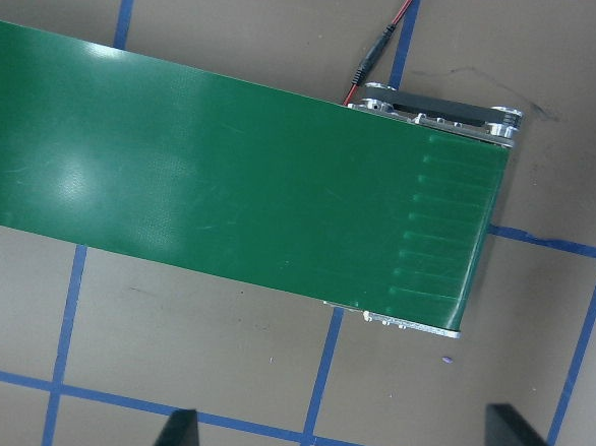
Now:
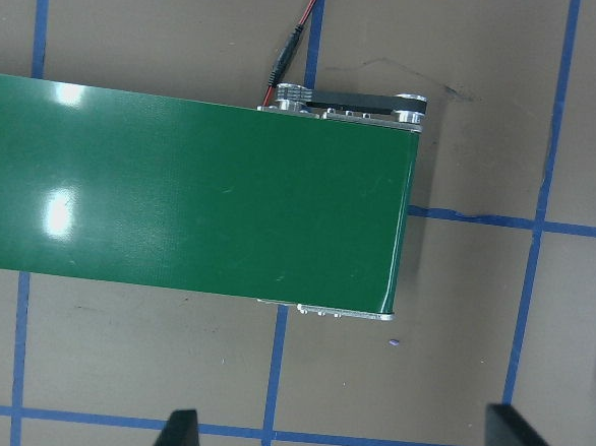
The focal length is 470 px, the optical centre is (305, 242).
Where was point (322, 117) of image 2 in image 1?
[414, 121]
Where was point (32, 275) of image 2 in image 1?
[88, 251]
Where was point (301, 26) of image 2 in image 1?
[393, 26]
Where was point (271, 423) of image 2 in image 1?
[311, 427]
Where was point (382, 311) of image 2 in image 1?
[449, 327]
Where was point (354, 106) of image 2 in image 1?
[443, 113]
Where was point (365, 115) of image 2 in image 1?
[456, 124]
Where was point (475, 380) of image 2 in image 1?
[525, 407]
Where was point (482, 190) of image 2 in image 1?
[556, 213]
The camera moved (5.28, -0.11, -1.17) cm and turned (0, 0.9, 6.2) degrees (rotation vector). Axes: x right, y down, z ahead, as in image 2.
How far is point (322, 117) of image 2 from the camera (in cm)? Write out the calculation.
Same point in image 1: (414, 121)
Lens distortion: small
Corrected for the turn = (414, 121) rotated by (0, -0.9, -6.2) degrees = (393, 111)
Shift in x = 393 − 322 = 71 px
Pixels from centre = 393 − 305 = 88 px
Depth = (focal length × move right − pixels from centre × move ahead) ÷ shift = (470 × 5.28 − 88 × (-1.17)) ÷ 71 = (2481.6 − (-102.96)) ÷ 71 = 2584.56 ÷ 71 = 36.4 cm
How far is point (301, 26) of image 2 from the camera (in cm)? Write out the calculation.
Same point in image 1: (393, 26)
Lens distortion: small
Corrected for the turn = (393, 26) rotated by (0, -0.9, -6.2) degrees = (362, 19)
Shift in x = 362 − 301 = 61 px
Pixels from centre = 362 − 305 = 57 px
Depth = (focal length × move right − pixels from centre × move ahead) ÷ shift = (470 × 5.28 − 57 × (-1.17)) ÷ 61 = (2481.6 − (-66.69)) ÷ 61 = 2548.29 ÷ 61 = 41.8 cm
